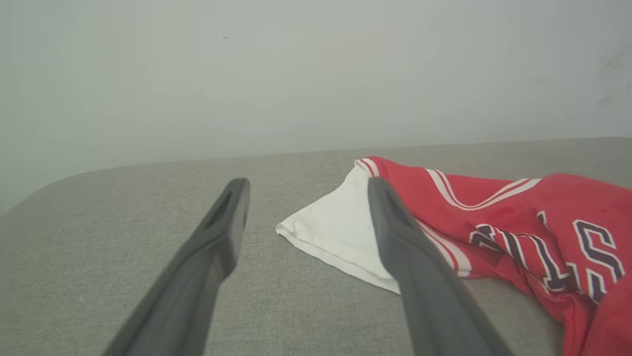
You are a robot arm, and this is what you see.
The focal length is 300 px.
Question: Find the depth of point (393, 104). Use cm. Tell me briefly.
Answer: Point (393, 104) is at a depth of 61.3 centimetres.

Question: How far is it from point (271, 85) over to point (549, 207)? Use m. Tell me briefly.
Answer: In the real scene, point (271, 85) and point (549, 207) are separated by 0.477 metres, point to point.

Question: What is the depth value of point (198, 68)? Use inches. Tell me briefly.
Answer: Point (198, 68) has a depth from the camera of 21.3 inches.

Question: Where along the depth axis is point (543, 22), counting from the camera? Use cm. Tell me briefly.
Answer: Along the camera's viewing axis, point (543, 22) is 56.0 centimetres out.

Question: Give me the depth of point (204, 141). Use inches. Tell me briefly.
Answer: Point (204, 141) sits 24.0 inches from the camera.

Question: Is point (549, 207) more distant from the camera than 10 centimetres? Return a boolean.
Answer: true

